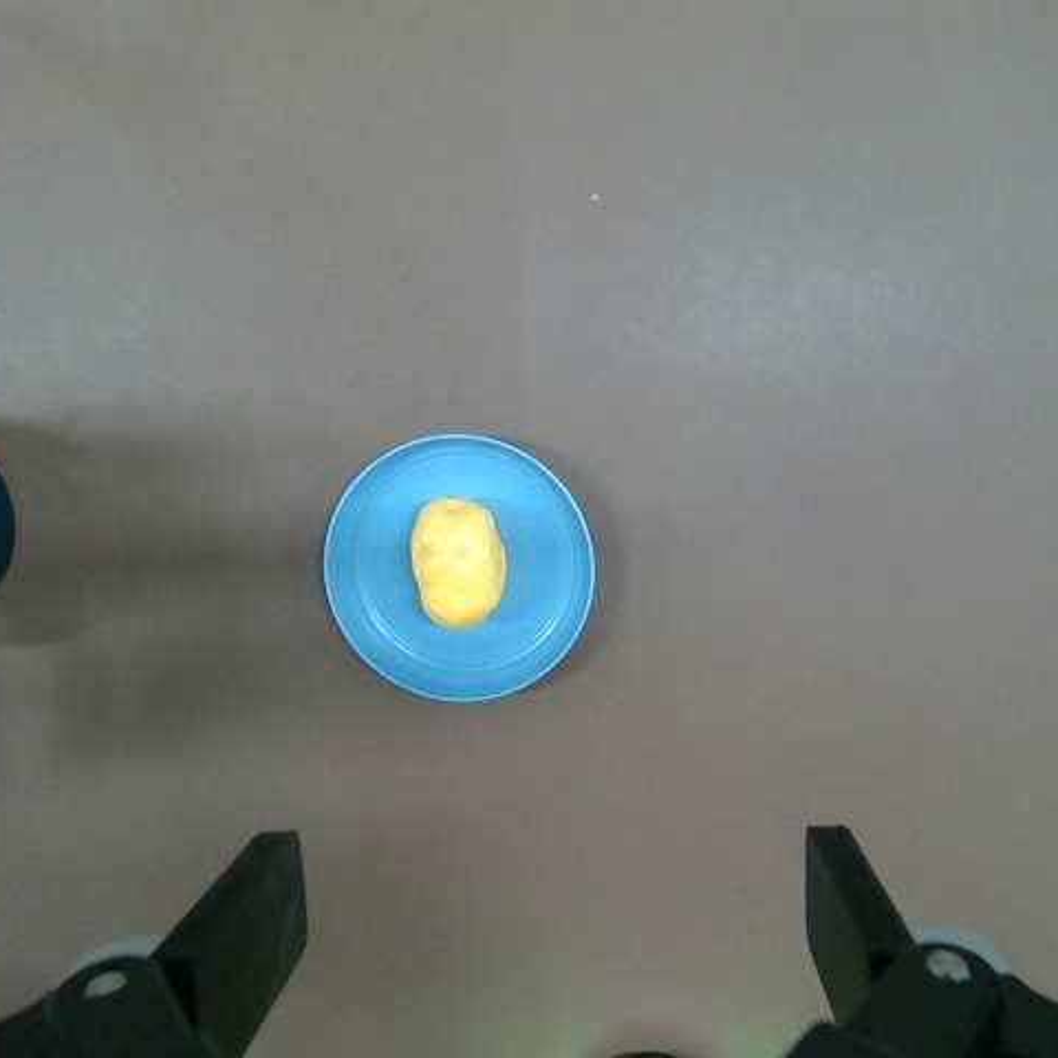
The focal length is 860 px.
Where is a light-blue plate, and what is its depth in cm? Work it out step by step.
Position in the image: (481, 662)
Edges: (325, 568), (594, 568)
Span in the image = 594 - 325 = 269 px
Physical span ~ 19.6 cm
Depth = focal length * physical span / span in the image = 860 * 19.6 / 269 = 62.7 cm
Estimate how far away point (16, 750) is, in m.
0.67
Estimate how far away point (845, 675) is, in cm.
64.5
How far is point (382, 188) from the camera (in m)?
0.60
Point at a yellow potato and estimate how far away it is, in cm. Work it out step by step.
Position in the image: (457, 549)
Edges: (458, 499), (458, 627)
Span in the image = 627 - 499 = 128 px
Physical span ~ 8.8 cm
Depth = focal length * physical span / span in the image = 860 * 8.8 / 128 = 59.1 cm
